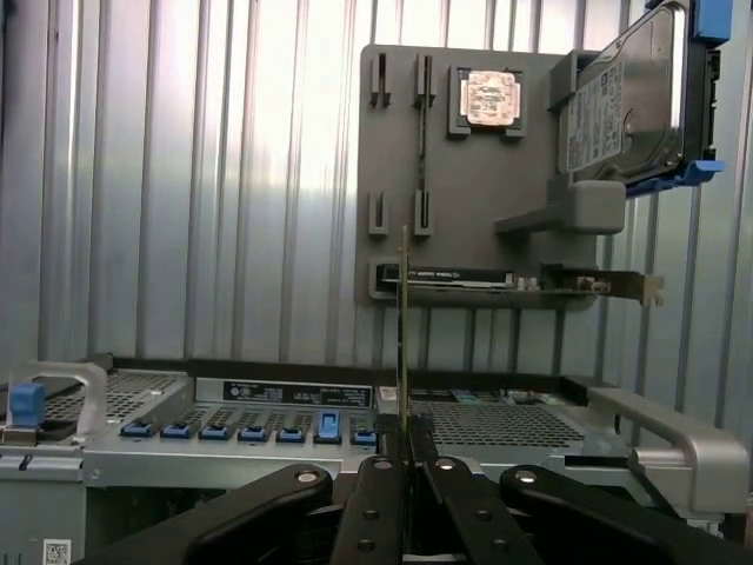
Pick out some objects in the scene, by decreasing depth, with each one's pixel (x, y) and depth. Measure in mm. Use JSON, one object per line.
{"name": "gray tool holder board", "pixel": [479, 179], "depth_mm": 389}
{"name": "cpu processor", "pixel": [487, 100], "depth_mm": 374}
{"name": "silver hard drive", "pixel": [624, 121], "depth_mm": 295}

